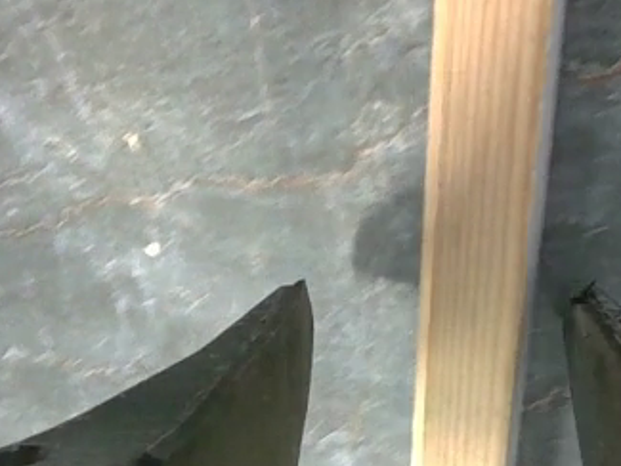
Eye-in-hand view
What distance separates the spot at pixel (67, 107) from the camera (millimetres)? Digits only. 182
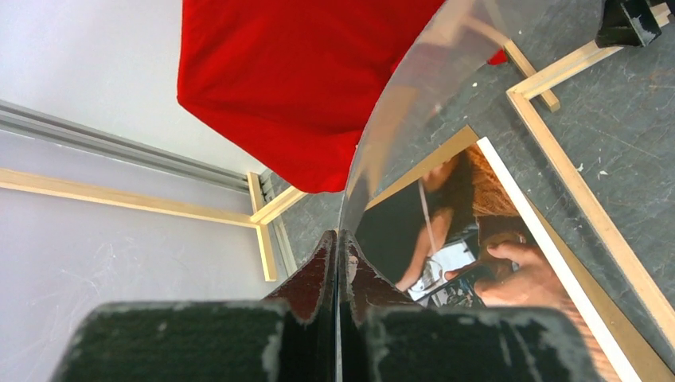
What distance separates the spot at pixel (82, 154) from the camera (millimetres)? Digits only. 572
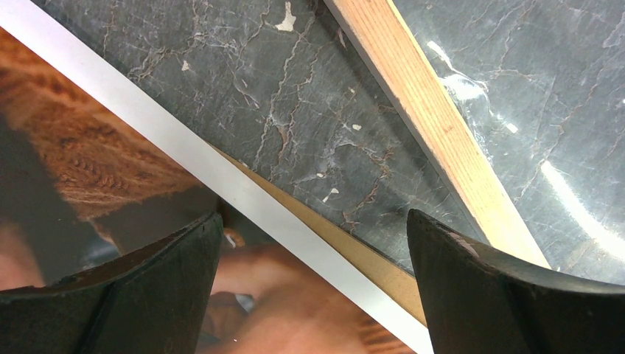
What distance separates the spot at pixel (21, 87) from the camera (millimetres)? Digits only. 131
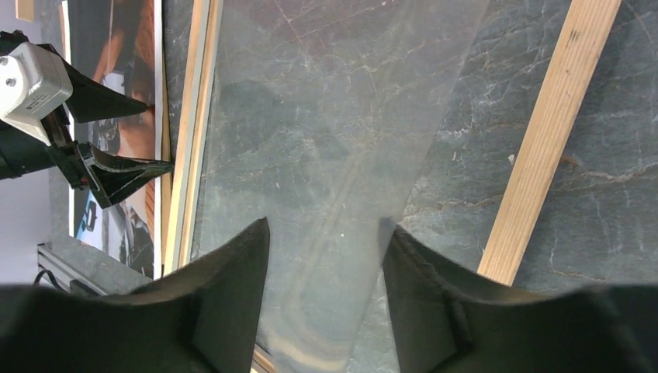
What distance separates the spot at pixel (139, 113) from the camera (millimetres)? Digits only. 418
